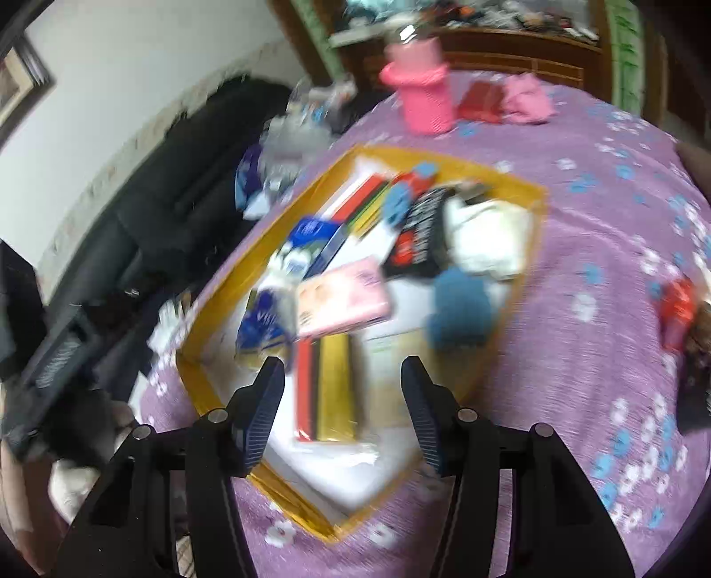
(1) What's the pink tissue pack at [341, 299]'s width?
Solution: 7.1 cm.
(2) What's the as-the-crow-flies distance from the yellow-rimmed tray at [472, 364] to the pink tissue pack at [341, 299]?
Solution: 10.7 cm.
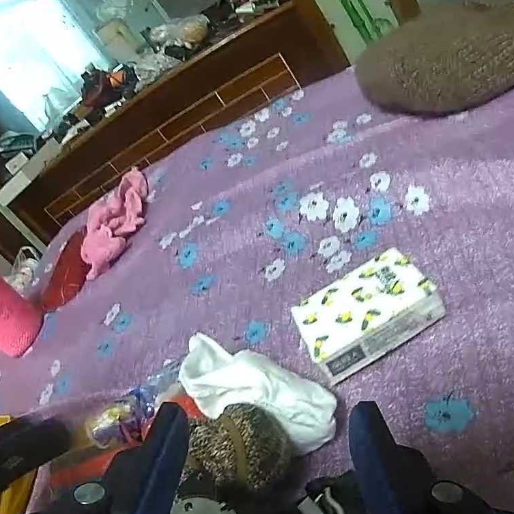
(3) What's the box at [373, 309]'s width?
Solution: 6.9 cm.
(4) What's the as-the-crow-flies distance from the box at [373, 309] to the pink cloth at [115, 217]?
Solution: 44.7 cm.
